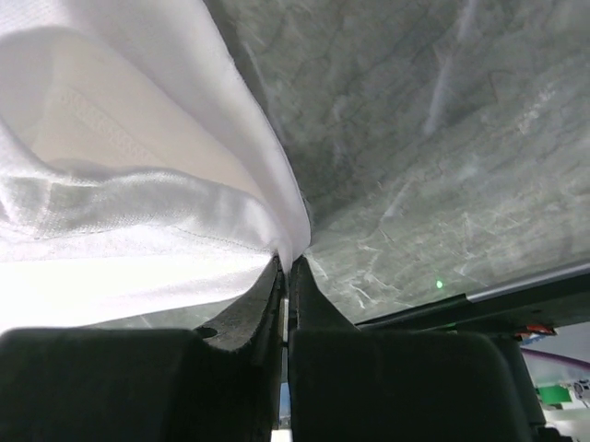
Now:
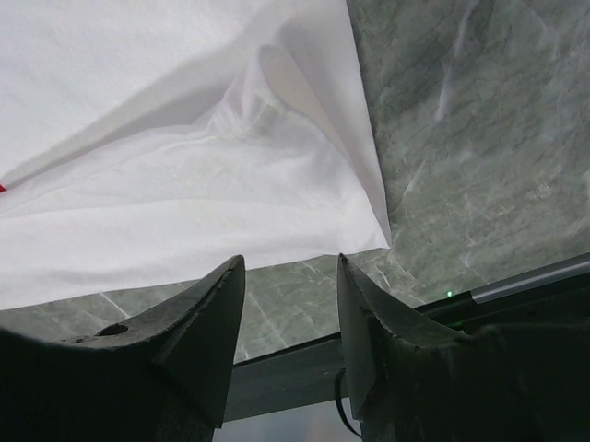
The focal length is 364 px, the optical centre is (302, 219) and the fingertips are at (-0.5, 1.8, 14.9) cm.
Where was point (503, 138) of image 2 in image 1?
[526, 148]
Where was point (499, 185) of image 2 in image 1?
[511, 200]
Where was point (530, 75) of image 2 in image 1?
[585, 58]
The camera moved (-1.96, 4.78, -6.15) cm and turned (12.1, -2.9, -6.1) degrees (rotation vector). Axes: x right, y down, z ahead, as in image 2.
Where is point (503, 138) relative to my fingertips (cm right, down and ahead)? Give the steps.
Match in image 1: (526, 148)
Lens distortion: small
Without the rotation = (526, 148) rotated by (-12.1, 2.9, 6.1) degrees = (552, 250)
Parallax in y = 250 − 138 = 112 px
Pixels from centre = 250 − 219 = 31 px
Depth = (focal length × move down − pixels from centre × move ahead) / parallax = (364 × 4.78 − 31 × (-6.15)) / 112 = (1739.92 − (-190.65)) / 112 = 1930.57 / 112 = 17.2 cm
Right of the camera = (x − centre x) × depth / focal length = (503 − 302) × 17.2 / 364 = 9.5 cm
Down from the camera = (y − centre y) × depth / focal length = (138 − 219) × 17.2 / 364 = -3.8 cm
Offset = (right, down, depth) − fingertips = (9.5, -3.8, 17.2) − (-0.5, 1.8, 14.9) = (10.0, -5.6, 2.3) cm
Is that point where the fingertips would close? no
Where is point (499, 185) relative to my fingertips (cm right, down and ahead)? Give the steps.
Match in image 1: (511, 200)
Lens distortion: small
Without the rotation = (511, 200) rotated by (-12.1, 2.9, 6.1) degrees = (537, 303)
Parallax in y = 303 − 185 = 118 px
Pixels from centre = 303 − 219 = 84 px
Depth = (focal length × move down − pixels from centre × move ahead) / parallax = (364 × 4.78 − 84 × (-6.15)) / 118 = (1739.92 − (-516.6)) / 118 = 2256.52 / 118 = 19.1 cm
Right of the camera = (x − centre x) × depth / focal length = (499 − 302) × 19.1 / 364 = 10.3 cm
Down from the camera = (y − centre y) × depth / focal length = (185 − 219) × 19.1 / 364 = -1.8 cm
Offset = (right, down, depth) − fingertips = (10.3, -1.8, 19.1) − (-0.5, 1.8, 14.9) = (10.8, -3.6, 4.2) cm
Is that point where the fingertips would close? no
